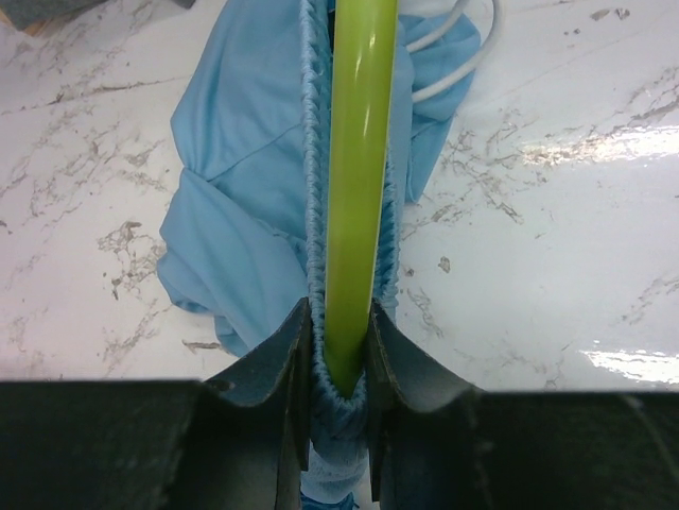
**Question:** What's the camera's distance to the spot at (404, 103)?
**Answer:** 23.9 centimetres.

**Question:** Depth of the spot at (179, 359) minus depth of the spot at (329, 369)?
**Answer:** 25.0 centimetres.

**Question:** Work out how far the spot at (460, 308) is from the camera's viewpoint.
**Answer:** 28.1 centimetres.

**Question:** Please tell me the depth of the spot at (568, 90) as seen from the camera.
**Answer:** 26.0 centimetres.

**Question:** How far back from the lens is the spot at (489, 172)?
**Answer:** 27.6 centimetres.

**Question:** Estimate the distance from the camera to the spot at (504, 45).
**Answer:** 27.4 centimetres.

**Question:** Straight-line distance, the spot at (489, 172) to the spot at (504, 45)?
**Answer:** 8.5 centimetres.

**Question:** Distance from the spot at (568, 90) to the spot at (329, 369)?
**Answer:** 24.3 centimetres.

